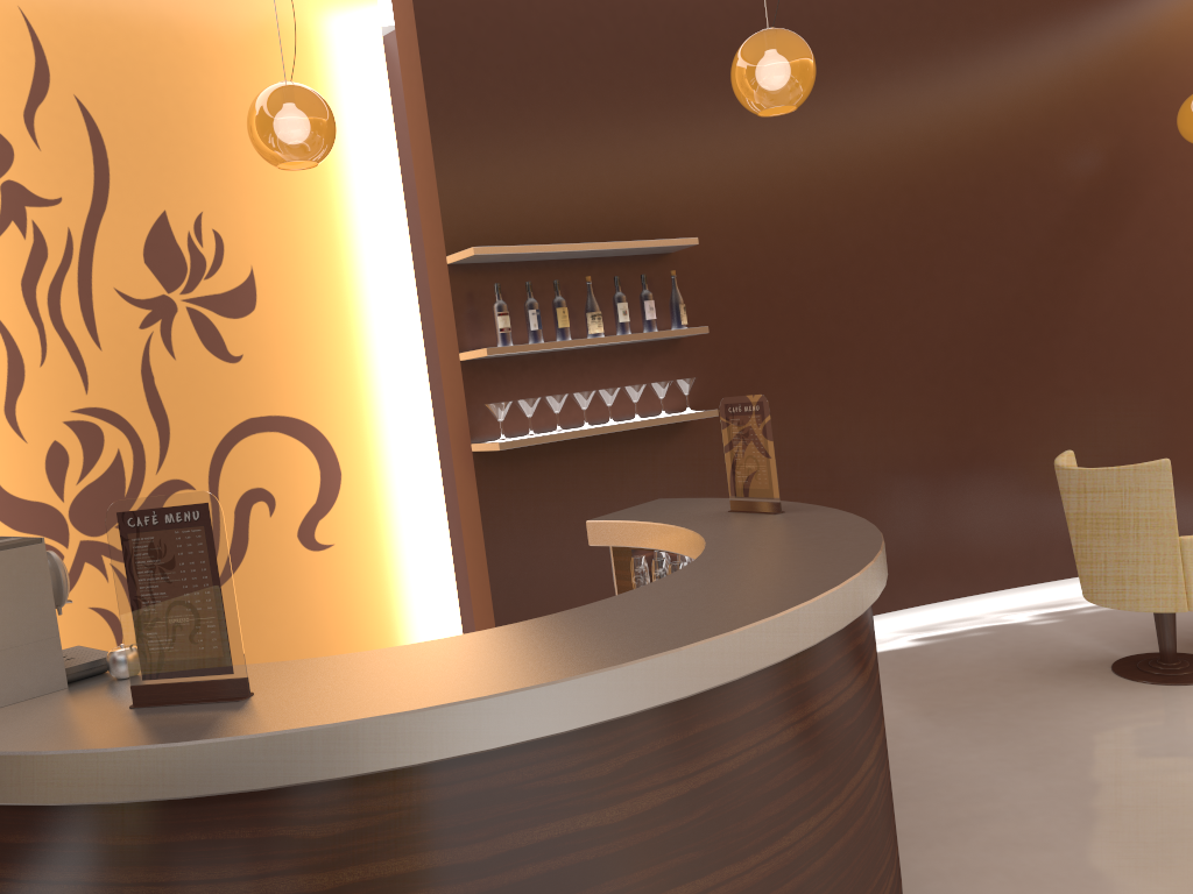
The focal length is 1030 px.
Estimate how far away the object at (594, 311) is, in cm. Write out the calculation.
Edge pixels: (589, 276), (594, 337)
Real size ≈ 30.2 cm
Size in the image = √((594 − 589)² + (337 − 276)²) = 61 px
Distance from the camera = focal length × real size ÷ size in the image = 1030 × 30.2 ÷ 61 = 509.9 cm
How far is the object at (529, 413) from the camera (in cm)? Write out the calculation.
Edge pixels: (528, 399), (533, 435)
Real size ≈ 17.3 cm
Size in the image = √((533 − 528)² + (435 − 399)²) = 36 px
Distance from the camera = focal length × real size ÷ size in the image = 1030 × 17.3 ÷ 36 = 495.0 cm
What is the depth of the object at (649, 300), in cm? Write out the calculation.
Edge pixels: (644, 274), (650, 332)
Real size ≈ 29.2 cm
Size in the image = √((650 − 644)² + (332 − 274)²) = 58 px
Distance from the camera = focal length × real size ÷ size in the image = 1030 × 29.2 ÷ 58 = 518.6 cm
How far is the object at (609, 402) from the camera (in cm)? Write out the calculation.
Edge pixels: (608, 388), (613, 424)
Real size ≈ 17.6 cm
Size in the image = √((613 − 608)² + (424 − 388)²) = 36 px
Distance from the camera = focal length × real size ÷ size in the image = 1030 × 17.6 ÷ 36 = 503.6 cm
